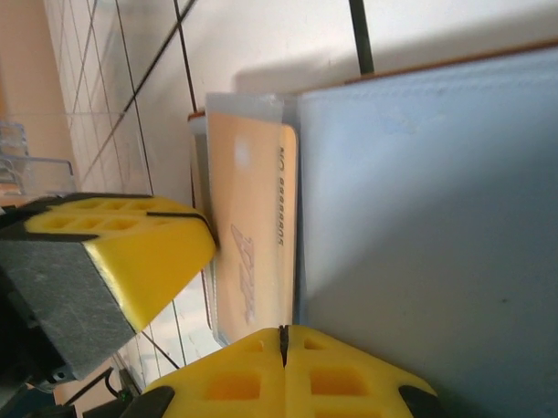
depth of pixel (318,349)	7.8 cm
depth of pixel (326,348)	7.7 cm
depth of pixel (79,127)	51.5 cm
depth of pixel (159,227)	12.1 cm
